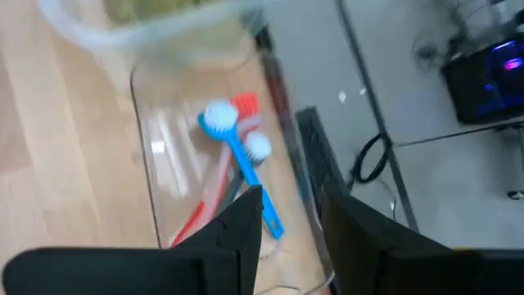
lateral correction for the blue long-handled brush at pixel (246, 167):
left by 0.03 meters
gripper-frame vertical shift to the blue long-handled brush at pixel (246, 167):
down by 0.08 meters
